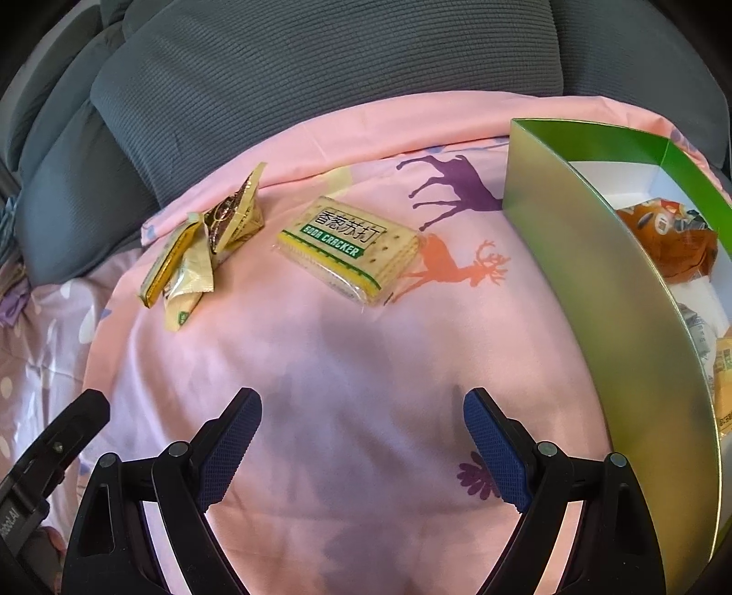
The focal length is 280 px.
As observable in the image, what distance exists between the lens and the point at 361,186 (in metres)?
0.228

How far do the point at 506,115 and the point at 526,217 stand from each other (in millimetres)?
167

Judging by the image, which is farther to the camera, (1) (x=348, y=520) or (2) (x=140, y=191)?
(2) (x=140, y=191)

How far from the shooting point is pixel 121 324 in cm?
23.6

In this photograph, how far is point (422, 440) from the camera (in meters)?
0.120

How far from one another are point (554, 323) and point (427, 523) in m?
0.120

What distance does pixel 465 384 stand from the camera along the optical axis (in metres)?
0.128

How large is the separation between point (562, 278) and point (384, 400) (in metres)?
0.115

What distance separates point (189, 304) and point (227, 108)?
0.755 ft

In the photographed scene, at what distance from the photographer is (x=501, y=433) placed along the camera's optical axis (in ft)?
0.257

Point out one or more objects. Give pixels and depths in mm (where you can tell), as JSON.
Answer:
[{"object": "soda cracker pack", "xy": [349, 249], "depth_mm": 173}, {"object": "orange packet", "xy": [673, 238]}, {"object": "green box", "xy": [608, 293]}]

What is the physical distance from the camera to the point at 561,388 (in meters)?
0.112

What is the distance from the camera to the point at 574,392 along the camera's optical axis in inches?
4.27

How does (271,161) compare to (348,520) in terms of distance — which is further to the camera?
(271,161)

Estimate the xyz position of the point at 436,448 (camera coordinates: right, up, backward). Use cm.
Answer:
(3.3, -6.3, -11.6)

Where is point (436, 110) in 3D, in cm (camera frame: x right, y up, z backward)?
(7.4, 20.7, -22.7)

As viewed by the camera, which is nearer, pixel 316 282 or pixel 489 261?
pixel 489 261

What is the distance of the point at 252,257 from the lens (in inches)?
8.94
